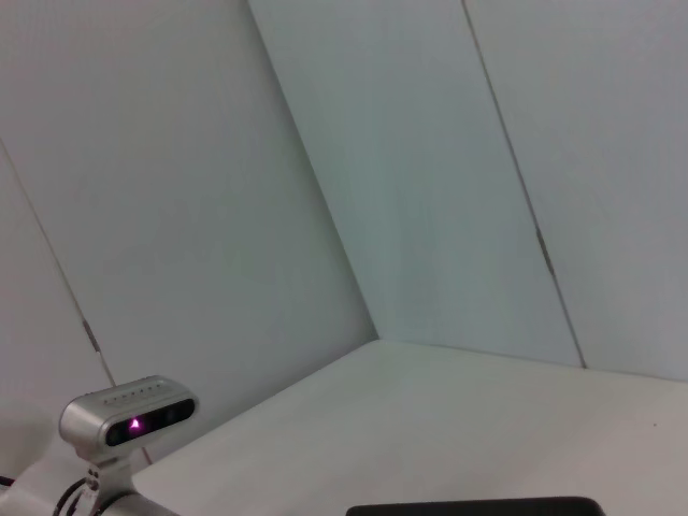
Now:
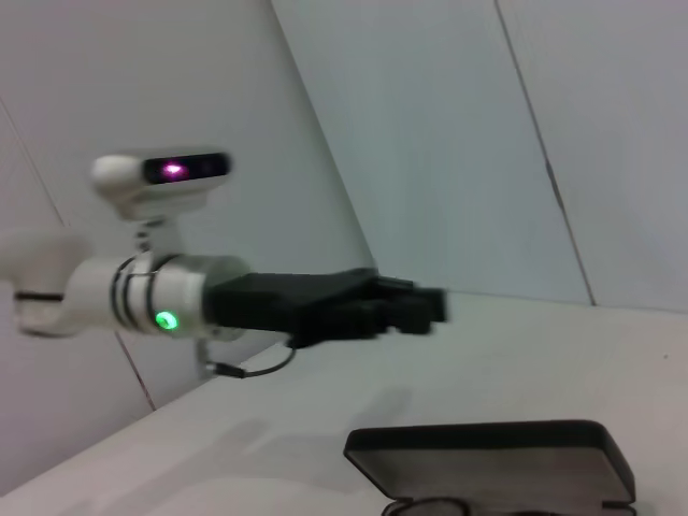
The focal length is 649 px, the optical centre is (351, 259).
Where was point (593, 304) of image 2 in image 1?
[584, 367]
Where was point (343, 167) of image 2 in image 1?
[339, 221]
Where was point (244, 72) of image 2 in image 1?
[245, 130]
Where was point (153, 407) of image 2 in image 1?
[146, 460]
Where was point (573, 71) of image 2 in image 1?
[562, 147]
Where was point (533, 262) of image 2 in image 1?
[525, 323]
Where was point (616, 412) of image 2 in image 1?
[606, 481]
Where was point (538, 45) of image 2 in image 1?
[528, 121]
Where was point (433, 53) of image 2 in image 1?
[429, 121]
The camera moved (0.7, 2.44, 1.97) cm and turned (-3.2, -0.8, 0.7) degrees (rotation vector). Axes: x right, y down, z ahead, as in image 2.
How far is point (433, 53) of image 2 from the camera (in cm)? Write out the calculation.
Match in image 1: (429, 121)
Lens distortion: small
Without the rotation = (429, 121) rotated by (3.2, 0.8, -0.7) degrees = (437, 81)
Parallax in y = 81 - 53 = 28 px
Pixels from centre = 81 - 259 = -178 px
Depth = (focal length · move down - pixels from centre · move ahead) / parallax = (649 · 2.44 - (-178) · 1.97) / 28 = (1583.56 - (-350.66)) / 28 = 1934.22 / 28 = 69.1 cm
